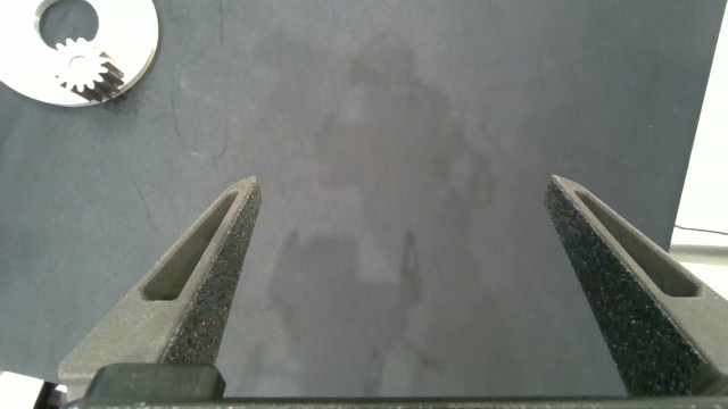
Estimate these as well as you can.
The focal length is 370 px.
How far is the spot at pixel 226,195 from where the picture was taken? A rough figure will do. Answer: 11 cm
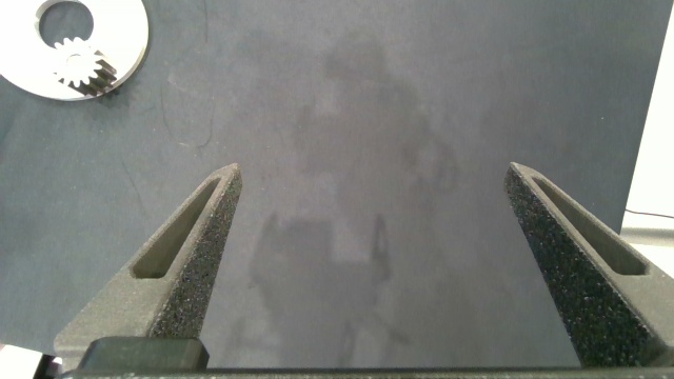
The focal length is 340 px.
How far is the disc near 115,31 from where the picture was taken? A rough figure will do. Answer: 31 cm
